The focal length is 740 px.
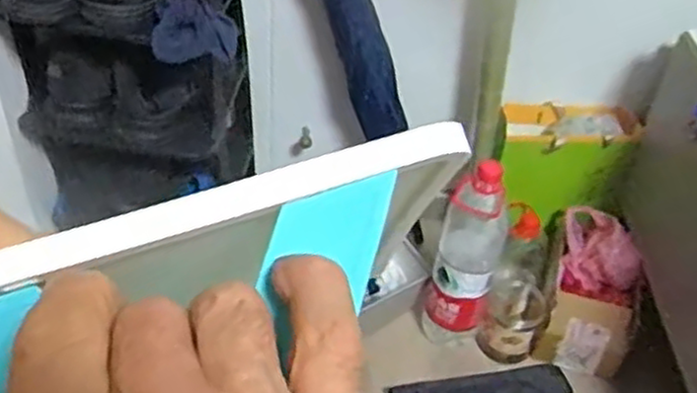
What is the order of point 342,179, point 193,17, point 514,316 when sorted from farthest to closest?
1. point 514,316
2. point 193,17
3. point 342,179

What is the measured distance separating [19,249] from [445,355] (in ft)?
3.01

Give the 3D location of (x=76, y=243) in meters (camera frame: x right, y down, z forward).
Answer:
(-0.078, 0.013, 0.211)

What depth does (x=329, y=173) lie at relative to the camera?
8.78 inches

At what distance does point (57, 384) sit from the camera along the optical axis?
0.15 meters

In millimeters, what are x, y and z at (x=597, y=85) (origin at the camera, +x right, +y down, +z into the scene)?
(387, -173, 1142)

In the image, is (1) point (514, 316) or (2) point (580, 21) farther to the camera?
(2) point (580, 21)

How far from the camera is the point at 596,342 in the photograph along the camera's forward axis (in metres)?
1.03

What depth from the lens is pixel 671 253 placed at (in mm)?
1008

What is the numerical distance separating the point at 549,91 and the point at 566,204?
0.620ft

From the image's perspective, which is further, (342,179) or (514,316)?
(514,316)

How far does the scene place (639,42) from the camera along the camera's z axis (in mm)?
1105

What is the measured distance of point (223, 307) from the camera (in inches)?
6.98

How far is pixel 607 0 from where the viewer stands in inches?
43.87

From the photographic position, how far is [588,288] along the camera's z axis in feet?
3.51

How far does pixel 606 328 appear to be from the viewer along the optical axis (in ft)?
3.35

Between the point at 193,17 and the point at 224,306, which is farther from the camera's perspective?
the point at 193,17

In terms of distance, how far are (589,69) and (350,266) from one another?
1.02 meters

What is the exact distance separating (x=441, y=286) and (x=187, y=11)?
19.43 inches

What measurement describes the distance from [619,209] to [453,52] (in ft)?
1.09

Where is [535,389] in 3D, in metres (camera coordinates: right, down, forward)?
(0.263, 0.272, 1.035)

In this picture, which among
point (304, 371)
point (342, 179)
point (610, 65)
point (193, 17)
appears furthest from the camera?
point (610, 65)

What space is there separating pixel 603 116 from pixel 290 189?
3.126 ft
